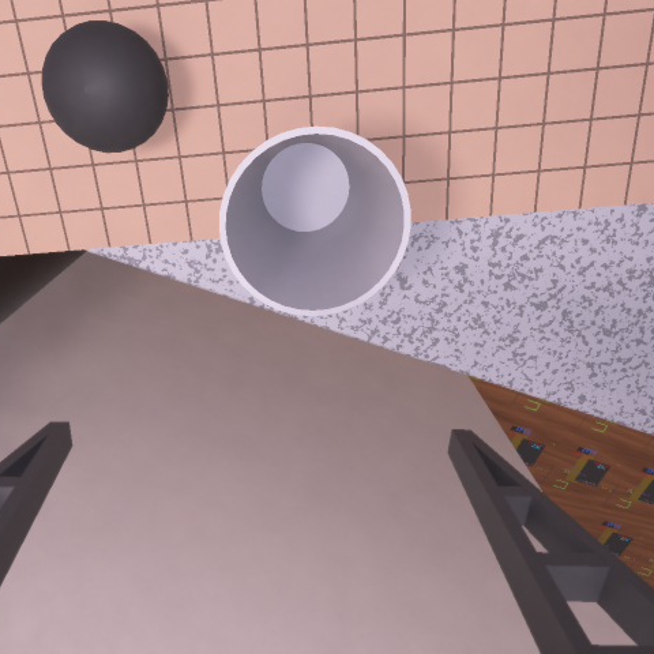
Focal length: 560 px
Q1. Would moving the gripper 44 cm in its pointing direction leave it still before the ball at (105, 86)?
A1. No

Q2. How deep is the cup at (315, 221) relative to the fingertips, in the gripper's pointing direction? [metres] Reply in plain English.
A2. The forward offset of the cup at (315, 221) from the gripper's fingertips along the approach axis is 0.255 m.

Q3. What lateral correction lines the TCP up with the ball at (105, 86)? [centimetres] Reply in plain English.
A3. Relative to the jaws, the side-to-side position of the ball at (105, 86) is 7.9 cm left.

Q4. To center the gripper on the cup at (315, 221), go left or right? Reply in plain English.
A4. To line up with the cup at (315, 221), the gripper must shift right.

